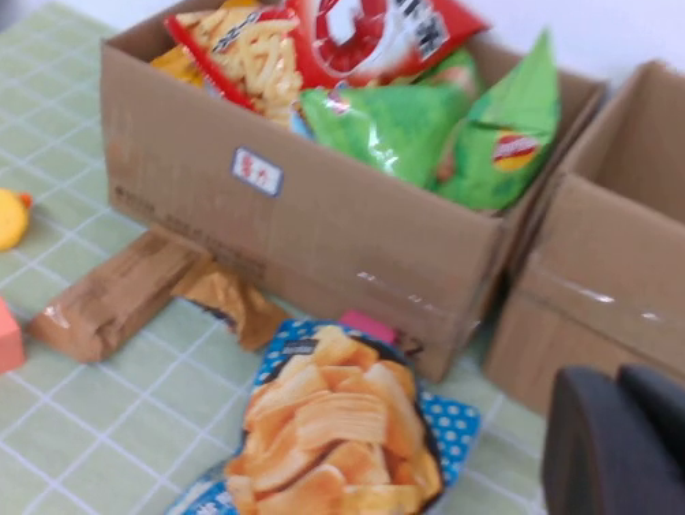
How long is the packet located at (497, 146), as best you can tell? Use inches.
Roughly 4.3in at its longest.
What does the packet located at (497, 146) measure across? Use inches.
Just about 2.0in.
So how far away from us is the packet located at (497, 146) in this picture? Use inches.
About 18.6in from the camera.
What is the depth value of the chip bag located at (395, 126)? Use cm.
Looks like 53.8cm.
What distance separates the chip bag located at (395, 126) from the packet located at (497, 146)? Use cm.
The distance is about 8.4cm.
